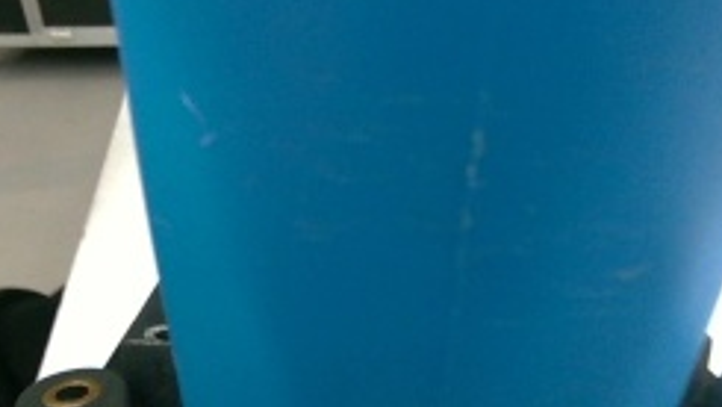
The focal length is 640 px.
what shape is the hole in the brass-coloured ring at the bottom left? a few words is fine round
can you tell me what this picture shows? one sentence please a close-up of a scuffed, smooth blue object that fills most of the view, with a white surface and some dark gripper parts behind it.
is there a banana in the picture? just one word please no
Are the camera and pixel <694, 92> more than 8 cm apart? Return JSON. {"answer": false}
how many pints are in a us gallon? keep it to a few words eight pints
